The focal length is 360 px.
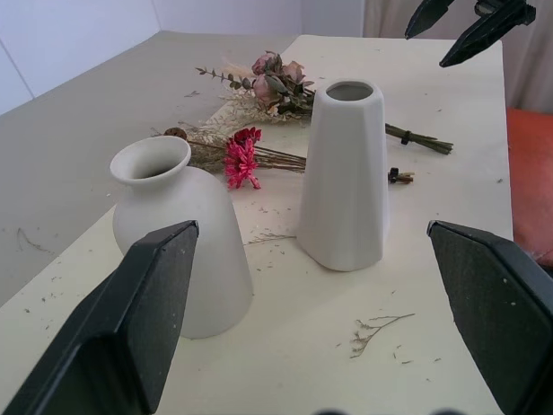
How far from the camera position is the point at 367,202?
25.0cm

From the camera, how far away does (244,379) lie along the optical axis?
23.6cm

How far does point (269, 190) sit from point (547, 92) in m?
1.356

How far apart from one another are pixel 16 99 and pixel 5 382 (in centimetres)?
55.8

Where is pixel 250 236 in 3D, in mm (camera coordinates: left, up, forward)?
(23, -27, 331)

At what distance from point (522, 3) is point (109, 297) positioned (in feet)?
1.299

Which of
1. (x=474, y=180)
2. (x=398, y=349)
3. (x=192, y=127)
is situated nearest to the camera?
(x=398, y=349)

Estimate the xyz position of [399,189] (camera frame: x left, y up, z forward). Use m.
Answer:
(-0.127, 0.019, 0.362)

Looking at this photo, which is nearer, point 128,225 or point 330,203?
point 128,225

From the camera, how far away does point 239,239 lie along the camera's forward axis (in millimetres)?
246

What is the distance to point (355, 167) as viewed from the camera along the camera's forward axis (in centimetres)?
23.5

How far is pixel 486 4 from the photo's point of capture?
32.7cm

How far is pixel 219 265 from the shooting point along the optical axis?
226 mm

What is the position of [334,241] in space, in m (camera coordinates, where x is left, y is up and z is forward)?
(-0.045, -0.026, 0.271)

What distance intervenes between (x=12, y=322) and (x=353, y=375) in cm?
27.4

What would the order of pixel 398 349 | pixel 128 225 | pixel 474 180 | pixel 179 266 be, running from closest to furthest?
pixel 179 266 < pixel 128 225 < pixel 398 349 < pixel 474 180

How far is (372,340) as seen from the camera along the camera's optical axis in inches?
9.69

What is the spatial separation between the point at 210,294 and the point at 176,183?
7.7 cm

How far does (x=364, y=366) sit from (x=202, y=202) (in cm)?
15.2

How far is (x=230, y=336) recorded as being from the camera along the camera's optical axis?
259 mm

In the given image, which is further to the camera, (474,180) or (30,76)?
(30,76)

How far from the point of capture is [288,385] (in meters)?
0.230

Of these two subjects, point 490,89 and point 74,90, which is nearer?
point 490,89
